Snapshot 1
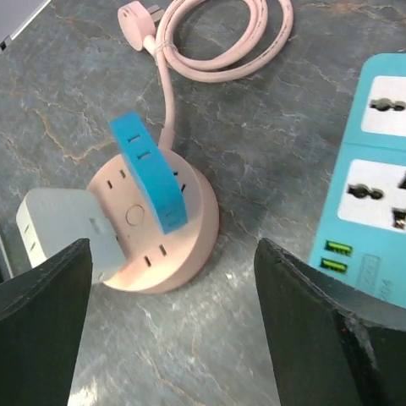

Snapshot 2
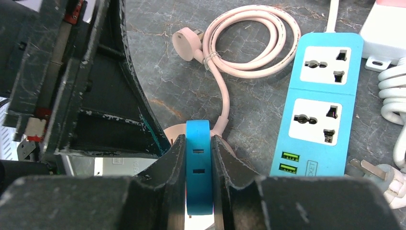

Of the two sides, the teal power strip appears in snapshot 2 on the right.
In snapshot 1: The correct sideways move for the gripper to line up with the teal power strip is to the right.
